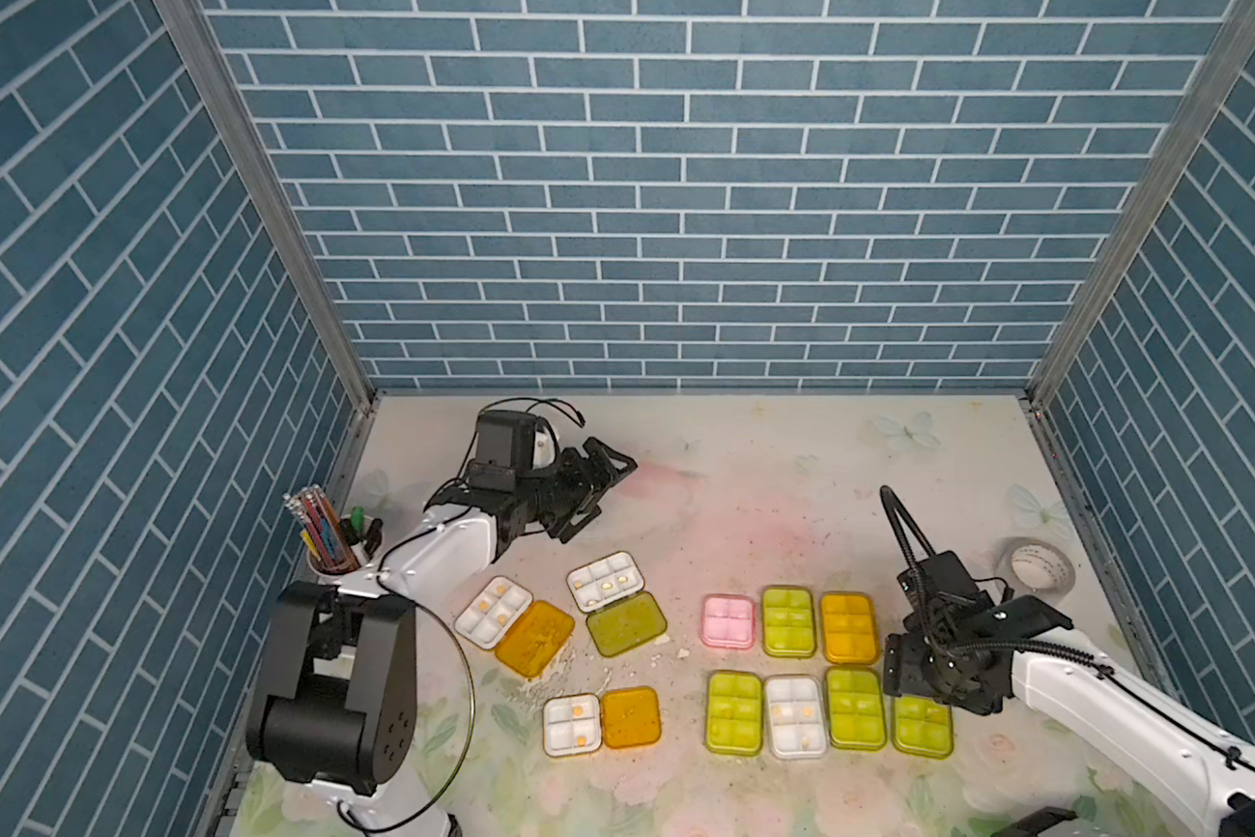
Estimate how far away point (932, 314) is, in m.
1.149
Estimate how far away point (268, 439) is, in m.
0.992
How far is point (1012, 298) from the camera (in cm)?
113.1
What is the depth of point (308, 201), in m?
0.995
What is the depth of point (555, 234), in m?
1.028
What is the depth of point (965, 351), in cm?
121.3
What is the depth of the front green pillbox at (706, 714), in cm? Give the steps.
Opposite edges: (706, 676), (706, 752)
Physical size ~ 8.9 cm
Size in the image = 752 - 676 = 76 px
Focal length ~ 710 px
Depth = focal length * physical size / size in the image = 710 * 8.9 / 76 = 83.1 cm
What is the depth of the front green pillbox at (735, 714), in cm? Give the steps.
Opposite edges: (735, 670), (735, 758)
Physical size ~ 10.4 cm
Size in the image = 758 - 670 = 88 px
Depth = focal length * physical size / size in the image = 710 * 10.4 / 88 = 83.9 cm
